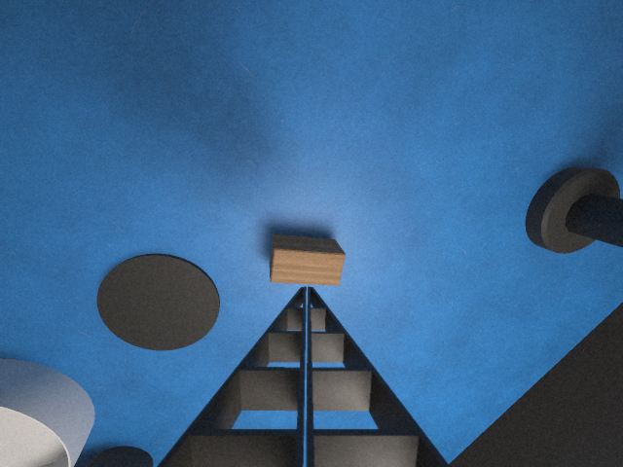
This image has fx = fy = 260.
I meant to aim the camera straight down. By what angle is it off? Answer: 22 deg
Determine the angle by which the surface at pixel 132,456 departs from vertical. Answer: 14 deg
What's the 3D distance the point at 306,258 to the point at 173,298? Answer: 5.0 inches
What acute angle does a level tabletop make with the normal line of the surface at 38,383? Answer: 6 deg
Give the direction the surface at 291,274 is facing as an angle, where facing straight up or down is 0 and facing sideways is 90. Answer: 0 deg
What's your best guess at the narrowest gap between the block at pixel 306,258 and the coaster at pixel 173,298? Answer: 2.1 inches
